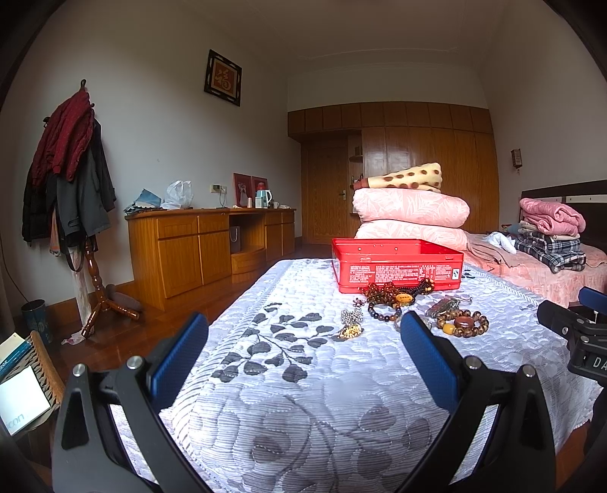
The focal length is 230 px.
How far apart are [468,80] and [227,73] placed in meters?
3.94

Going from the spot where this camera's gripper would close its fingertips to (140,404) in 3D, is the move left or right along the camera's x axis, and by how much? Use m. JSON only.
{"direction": "left", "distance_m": 0.046}

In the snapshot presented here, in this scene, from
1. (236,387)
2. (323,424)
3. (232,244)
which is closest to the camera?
(323,424)

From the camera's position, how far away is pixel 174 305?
1459mm

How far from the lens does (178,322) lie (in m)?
1.26

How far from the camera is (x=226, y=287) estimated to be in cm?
195.0

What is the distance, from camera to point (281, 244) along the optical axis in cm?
297.0

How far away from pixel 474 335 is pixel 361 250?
1.331ft

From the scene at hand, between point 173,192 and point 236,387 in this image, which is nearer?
point 236,387

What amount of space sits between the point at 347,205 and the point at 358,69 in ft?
8.74

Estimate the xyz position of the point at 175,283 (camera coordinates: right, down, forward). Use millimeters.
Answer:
(-934, 250, 1485)

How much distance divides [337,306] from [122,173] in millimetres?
1939

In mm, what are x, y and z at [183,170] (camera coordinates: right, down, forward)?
(-1196, -775, 1970)

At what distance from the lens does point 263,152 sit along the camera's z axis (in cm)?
327.4

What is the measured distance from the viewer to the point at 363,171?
356.9cm

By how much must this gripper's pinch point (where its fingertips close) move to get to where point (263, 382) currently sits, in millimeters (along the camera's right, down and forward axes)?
(-34, 74, 37)

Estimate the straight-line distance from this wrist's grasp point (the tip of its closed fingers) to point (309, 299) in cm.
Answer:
23.6

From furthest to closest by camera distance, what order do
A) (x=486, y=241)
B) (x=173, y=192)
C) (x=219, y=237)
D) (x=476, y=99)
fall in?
(x=476, y=99), (x=219, y=237), (x=173, y=192), (x=486, y=241)

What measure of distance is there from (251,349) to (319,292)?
0.20m

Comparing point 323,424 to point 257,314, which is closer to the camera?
point 323,424

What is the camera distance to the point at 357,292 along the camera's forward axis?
1.269ft

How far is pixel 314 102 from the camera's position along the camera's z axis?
12.037ft

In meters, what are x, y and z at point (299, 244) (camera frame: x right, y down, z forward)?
(-0.102, -0.087, 4.242)

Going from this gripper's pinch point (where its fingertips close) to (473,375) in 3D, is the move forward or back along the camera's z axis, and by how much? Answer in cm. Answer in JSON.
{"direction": "back", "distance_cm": 7.8}

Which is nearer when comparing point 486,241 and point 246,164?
point 486,241

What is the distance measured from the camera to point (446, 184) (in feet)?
10.14

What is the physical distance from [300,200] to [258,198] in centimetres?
203.2
